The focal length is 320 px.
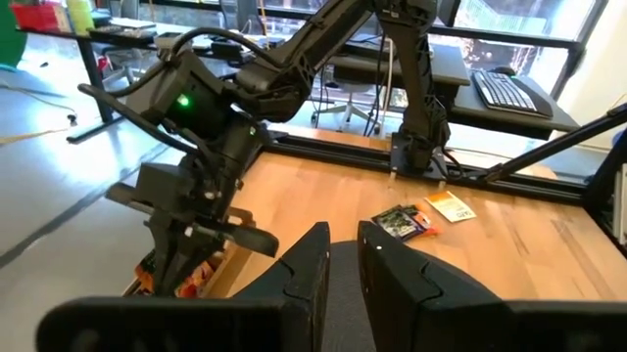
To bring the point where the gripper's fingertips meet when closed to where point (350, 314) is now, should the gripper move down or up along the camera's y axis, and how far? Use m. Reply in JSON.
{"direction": "down", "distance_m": 0.156}

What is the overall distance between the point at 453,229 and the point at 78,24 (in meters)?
2.331

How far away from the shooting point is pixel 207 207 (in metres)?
0.313

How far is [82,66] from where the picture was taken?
11.365 feet

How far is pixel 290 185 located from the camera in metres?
0.648

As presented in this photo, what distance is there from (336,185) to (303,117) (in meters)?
2.236

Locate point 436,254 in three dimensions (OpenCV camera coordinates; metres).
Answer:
(0.196, 0.123, 0.516)

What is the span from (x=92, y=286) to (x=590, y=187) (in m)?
1.710

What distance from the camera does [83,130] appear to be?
2.437 m

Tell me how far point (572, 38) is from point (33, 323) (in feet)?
13.245

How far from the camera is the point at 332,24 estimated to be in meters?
0.387

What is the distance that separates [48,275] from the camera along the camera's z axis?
1352 mm

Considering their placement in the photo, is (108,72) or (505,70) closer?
(505,70)

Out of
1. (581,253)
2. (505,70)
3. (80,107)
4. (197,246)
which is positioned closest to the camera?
(197,246)

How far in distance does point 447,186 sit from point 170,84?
589 mm

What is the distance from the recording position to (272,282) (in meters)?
0.063

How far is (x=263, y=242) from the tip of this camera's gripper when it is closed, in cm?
20.4

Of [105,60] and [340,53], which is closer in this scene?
[340,53]

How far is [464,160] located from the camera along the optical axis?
749mm

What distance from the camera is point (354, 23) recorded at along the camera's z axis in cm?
40.5

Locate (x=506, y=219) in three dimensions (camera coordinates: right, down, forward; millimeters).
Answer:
(367, 78, 609)

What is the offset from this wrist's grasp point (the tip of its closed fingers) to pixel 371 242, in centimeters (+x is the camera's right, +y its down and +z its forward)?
(0.5, -0.2, -2.1)

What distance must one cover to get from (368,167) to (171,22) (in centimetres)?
333.8

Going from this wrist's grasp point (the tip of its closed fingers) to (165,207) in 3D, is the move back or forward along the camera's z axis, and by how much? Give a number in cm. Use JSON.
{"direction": "forward", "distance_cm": 18.0}

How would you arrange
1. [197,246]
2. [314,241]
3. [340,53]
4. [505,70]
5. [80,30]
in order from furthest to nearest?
[80,30] > [505,70] > [340,53] > [197,246] > [314,241]

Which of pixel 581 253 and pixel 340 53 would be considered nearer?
pixel 581 253

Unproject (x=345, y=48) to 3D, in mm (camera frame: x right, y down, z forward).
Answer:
(93, -421, 1016)
